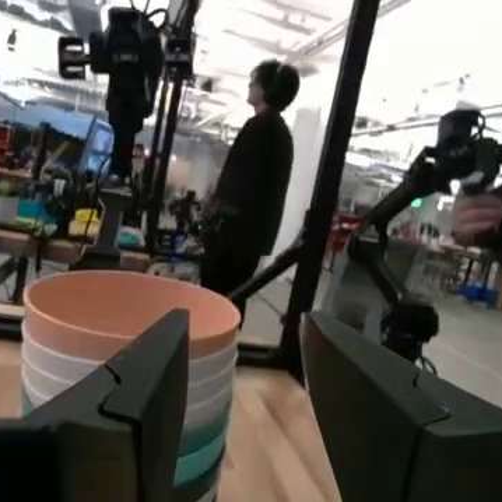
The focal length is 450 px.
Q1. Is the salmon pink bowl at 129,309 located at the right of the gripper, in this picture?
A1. no

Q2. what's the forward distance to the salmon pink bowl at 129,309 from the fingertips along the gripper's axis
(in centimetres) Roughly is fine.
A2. ~24cm

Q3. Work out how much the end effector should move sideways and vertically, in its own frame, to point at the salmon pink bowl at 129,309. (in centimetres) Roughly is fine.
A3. 8cm to the left / 12cm down

